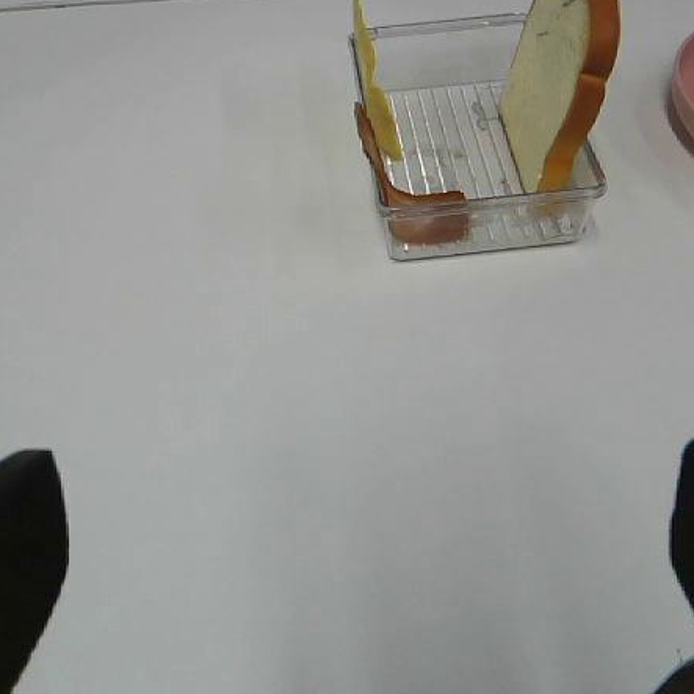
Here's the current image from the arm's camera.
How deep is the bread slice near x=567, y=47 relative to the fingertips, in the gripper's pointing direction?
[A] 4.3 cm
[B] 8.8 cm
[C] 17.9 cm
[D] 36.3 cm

[D] 36.3 cm

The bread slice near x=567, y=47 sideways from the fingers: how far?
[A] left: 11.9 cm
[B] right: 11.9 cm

[B] right: 11.9 cm

